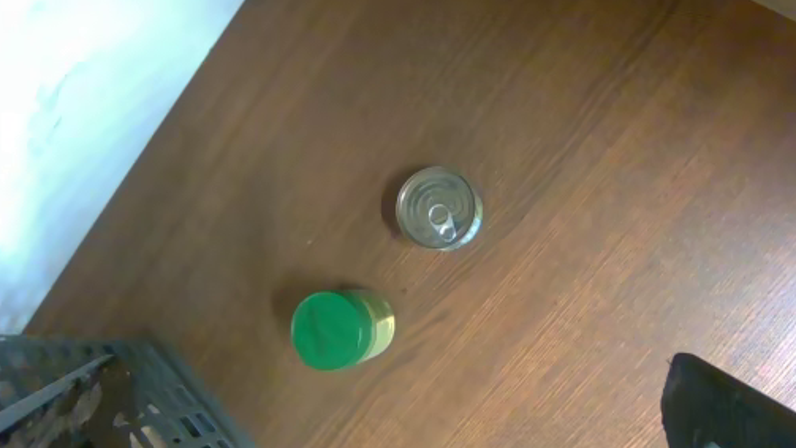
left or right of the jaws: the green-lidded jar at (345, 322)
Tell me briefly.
I'm going with left.
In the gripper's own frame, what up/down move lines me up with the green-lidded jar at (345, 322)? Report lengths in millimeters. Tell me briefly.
The gripper should go 201 mm down.
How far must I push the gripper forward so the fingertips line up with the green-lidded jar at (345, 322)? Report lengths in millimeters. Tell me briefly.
268 mm forward.
